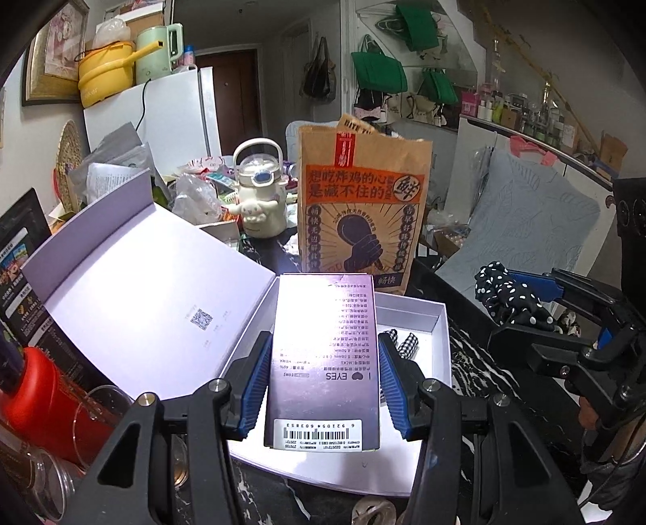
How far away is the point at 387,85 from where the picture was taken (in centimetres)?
139.1

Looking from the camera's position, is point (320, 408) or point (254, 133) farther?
point (254, 133)

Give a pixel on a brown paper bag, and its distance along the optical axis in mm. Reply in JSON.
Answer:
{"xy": [361, 201], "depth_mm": 270}

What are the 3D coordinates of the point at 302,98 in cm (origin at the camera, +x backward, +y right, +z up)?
(-213.6, -21.0, 183.7)

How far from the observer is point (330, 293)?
0.409 feet

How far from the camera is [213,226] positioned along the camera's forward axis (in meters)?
0.332

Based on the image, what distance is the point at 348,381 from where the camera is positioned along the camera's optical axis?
10.1cm

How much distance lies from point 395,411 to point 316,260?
246 mm

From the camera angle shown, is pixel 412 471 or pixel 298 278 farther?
pixel 412 471

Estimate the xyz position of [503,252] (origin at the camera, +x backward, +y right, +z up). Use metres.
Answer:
(-0.649, 0.592, 0.069)

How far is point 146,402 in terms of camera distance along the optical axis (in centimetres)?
6.0

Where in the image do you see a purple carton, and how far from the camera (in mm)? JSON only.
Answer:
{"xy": [326, 360], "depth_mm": 107}

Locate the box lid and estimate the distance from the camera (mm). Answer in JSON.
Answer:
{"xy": [154, 290], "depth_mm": 225}

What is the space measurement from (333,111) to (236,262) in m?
2.040

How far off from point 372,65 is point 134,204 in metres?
1.843

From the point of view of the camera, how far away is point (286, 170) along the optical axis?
73.8cm

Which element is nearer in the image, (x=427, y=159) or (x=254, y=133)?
(x=427, y=159)

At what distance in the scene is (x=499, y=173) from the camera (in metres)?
0.621

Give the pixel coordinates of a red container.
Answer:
(44, 400)

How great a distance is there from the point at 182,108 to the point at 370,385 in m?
0.976

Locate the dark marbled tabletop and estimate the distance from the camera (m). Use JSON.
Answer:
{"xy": [484, 376], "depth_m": 0.253}

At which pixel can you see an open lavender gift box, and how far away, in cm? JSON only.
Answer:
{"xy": [441, 323], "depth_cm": 27.3}

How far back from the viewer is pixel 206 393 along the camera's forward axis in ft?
0.233
